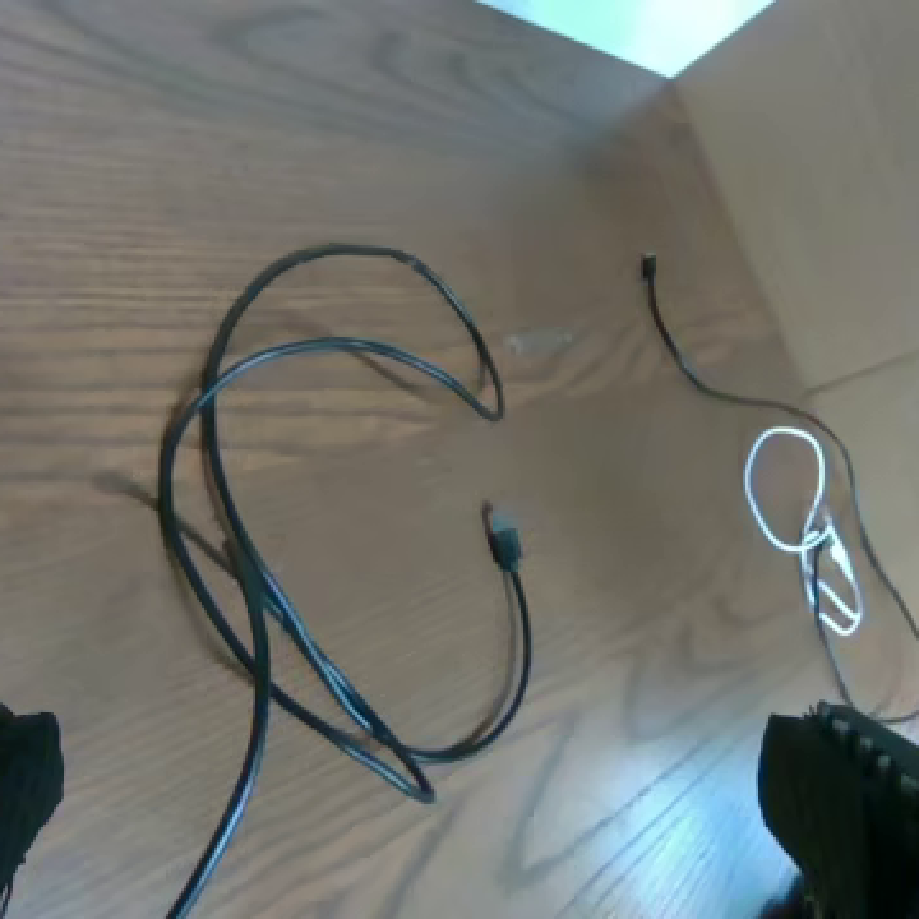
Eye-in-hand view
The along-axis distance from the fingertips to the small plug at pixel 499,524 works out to 13.6 in.
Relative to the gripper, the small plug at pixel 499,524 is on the right.
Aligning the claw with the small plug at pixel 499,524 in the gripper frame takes 1.9 in right and 6.8 in down.
